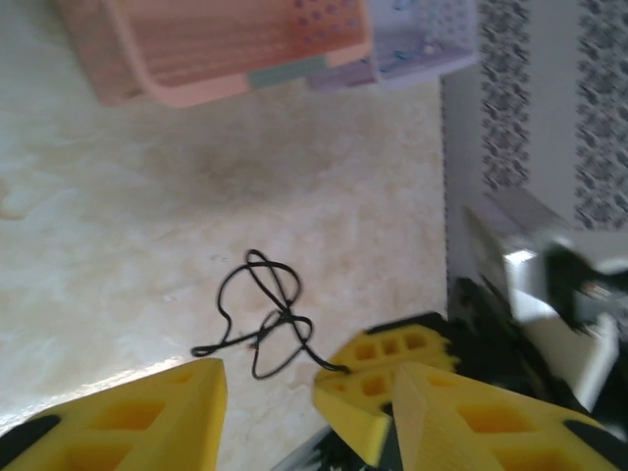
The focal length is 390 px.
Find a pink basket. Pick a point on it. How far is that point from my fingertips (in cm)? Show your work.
Where the fingertips would meet: pixel (310, 379), depth ≈ 9.4 cm
Pink basket: pixel (188, 53), depth ≈ 28.5 cm
Ahead = object depth - fingertip depth = 28.5 - 9.4 = 19.1 cm
Right of the fingertips ≈ -8.9 cm
Down from the fingertips ≈ -17.2 cm
Straight-line distance = sqrt(ahead^2 + right^2 + down^2) = sqrt(19.1^2 + (-8.9)^2 + (-17.2)^2) = 27.2 cm
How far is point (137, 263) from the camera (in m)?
0.268
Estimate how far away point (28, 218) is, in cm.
22.1
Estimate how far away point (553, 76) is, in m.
0.566
